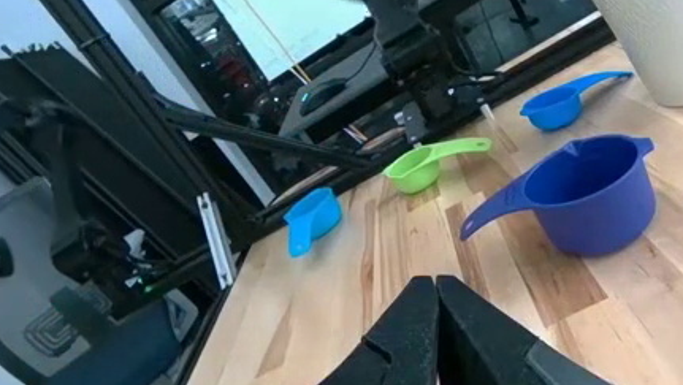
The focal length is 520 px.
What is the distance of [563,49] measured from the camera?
0.710m

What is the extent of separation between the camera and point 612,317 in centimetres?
29.4

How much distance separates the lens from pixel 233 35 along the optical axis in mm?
3516

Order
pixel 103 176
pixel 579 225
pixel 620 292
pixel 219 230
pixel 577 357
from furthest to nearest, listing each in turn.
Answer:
pixel 103 176
pixel 219 230
pixel 579 225
pixel 620 292
pixel 577 357

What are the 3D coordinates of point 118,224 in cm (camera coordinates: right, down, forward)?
(-117.3, 17.0, 282.8)

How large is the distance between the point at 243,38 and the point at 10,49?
1.264m

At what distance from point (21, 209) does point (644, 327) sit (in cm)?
201.2

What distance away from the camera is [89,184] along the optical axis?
2.817 metres

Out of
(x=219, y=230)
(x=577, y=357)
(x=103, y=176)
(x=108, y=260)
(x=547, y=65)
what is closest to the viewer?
(x=577, y=357)

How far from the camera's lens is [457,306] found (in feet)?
0.281

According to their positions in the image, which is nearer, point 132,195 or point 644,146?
point 644,146

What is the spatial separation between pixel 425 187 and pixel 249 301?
0.256 m

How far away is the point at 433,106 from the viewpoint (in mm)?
726

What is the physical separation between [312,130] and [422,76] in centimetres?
45.7

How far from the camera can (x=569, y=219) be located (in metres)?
0.332

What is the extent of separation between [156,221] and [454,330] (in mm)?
3079

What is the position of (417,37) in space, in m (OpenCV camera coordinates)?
(0.102, -0.206, 0.682)

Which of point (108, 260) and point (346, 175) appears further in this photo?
point (108, 260)

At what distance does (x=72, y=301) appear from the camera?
1.908 m

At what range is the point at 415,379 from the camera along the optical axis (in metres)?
0.062

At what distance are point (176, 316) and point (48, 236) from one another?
0.524 metres

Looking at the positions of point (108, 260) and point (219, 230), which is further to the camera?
point (108, 260)

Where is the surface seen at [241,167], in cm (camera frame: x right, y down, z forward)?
(-67.5, -17.2, 362.0)
